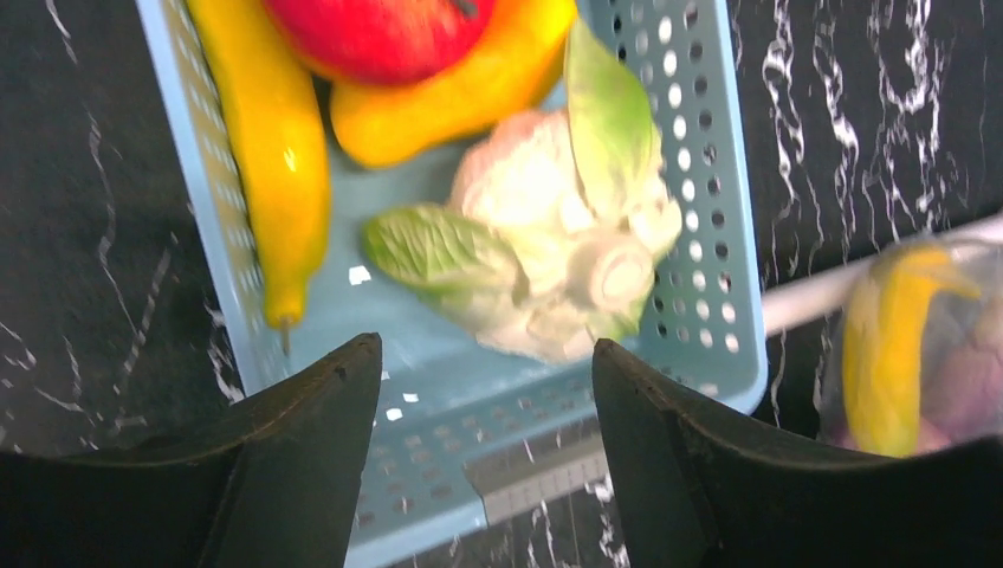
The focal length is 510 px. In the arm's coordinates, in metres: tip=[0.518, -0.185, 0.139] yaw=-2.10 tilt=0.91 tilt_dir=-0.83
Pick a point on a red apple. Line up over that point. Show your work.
Red apple: pixel (379, 31)
Going straight down, the gripper lands at: (406, 319)
Error right in the image ≈ -0.029 m
Error up in the image ≈ 0.091 m
Image right, in the arm's axes = (cos(yaw), sin(yaw)) = (cos(-2.10), sin(-2.10)) = (-0.505, -0.863)
Image up, in the arm's axes = (-sin(yaw), cos(yaw)) = (0.863, -0.505)
Move = error right * image right + error up * image up = -0.029 * (-0.505, -0.863) + 0.091 * (0.863, -0.505) = (0.093, -0.021) m
Goal = tip + move = (0.518, -0.185) + (0.093, -0.021) = (0.611, -0.206) m
Length of the move = sqrt(0.093^2 + (-0.021)^2) = 0.095 m
Lined up before moving (within 0.02 m)? 0.095 >= 0.02, so no
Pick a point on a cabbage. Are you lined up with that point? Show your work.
Cabbage: pixel (538, 266)
Going straight down, the gripper lands at: (406, 319)
Error right in the image ≈ 0.036 m
Error up in the image ≈ 0.026 m
Image right, in the arm's axes = (cos(yaw), sin(yaw)) = (cos(-2.10), sin(-2.10)) = (-0.505, -0.863)
Image up, in the arm's axes = (-sin(yaw), cos(yaw)) = (0.863, -0.505)
Move = error right * image right + error up * image up = 0.036 * (-0.505, -0.863) + 0.026 * (0.863, -0.505) = (0.004, -0.044) m
Goal = tip + move = (0.518, -0.185) + (0.004, -0.044) = (0.522, -0.229) m
Length of the move = sqrt(0.004^2 + (-0.044)^2) = 0.044 m
Lined up (within 0.02 m)? 0.044 >= 0.02, so no
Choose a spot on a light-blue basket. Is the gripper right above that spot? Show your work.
Light-blue basket: pixel (709, 179)
Going straight down, the gripper lands at: (406, 319)
Error right in the image ≈ 0.129 m
Error up in the image ≈ 0.067 m
Image right, in the arm's axes = (cos(yaw), sin(yaw)) = (cos(-2.10), sin(-2.10)) = (-0.505, -0.863)
Image up, in the arm's axes = (-sin(yaw), cos(yaw)) = (0.863, -0.505)
Move = error right * image right + error up * image up = 0.129 * (-0.505, -0.863) + 0.067 * (0.863, -0.505) = (-0.007, -0.145) m
Goal = tip + move = (0.518, -0.185) + (-0.007, -0.145) = (0.511, -0.330) m
Length of the move = sqrt((-0.007)^2 + (-0.145)^2) = 0.145 m
Lined up (within 0.02 m)? 0.145 >= 0.02, so no
